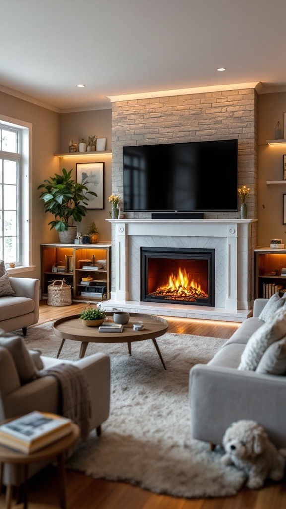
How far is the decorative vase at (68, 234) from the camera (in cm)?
726.2
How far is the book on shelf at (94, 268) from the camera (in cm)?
703.1
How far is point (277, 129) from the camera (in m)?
6.070
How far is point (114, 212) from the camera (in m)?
6.699
